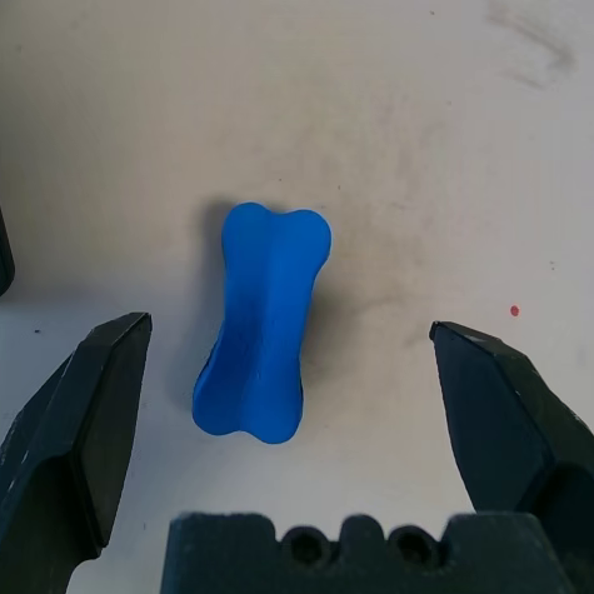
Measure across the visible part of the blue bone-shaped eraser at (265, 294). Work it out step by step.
Actual size: about 6.7 cm
Edge pixels: (242, 431), (280, 213)
Apparent size = sqrt((280 - 242)^2 + (431 - 213)^2) = 221 px
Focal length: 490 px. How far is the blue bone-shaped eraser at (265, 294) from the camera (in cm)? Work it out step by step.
Distance = focal length * actual size / apparent size = 490 * 6.7 / 221 = 14.9 cm
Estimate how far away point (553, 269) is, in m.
0.173
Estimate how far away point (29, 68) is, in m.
0.160
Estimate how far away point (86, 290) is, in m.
0.166
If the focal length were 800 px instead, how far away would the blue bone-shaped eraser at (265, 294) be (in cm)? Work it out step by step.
Distance = focal length * actual size / apparent size = 800 * 6.7 / 221 = 24.3 cm
